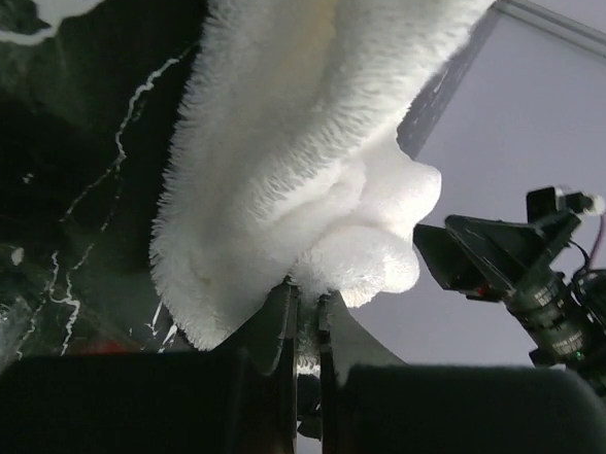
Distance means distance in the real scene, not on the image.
How much distance lies between the spot at 231,273 and the spot at 187,283, point to point?

Roughly 0.019 m.

How much distance separates the camera from the spot at 231,273?

0.124 m or so.

closer one? the spot at 103,222 / the spot at 358,354

I'd say the spot at 358,354.

Checking: how far is the spot at 187,283 from my camera right now?

About 0.133 m from the camera.

depth from camera for the spot at 99,166

Its depth is about 0.093 m.

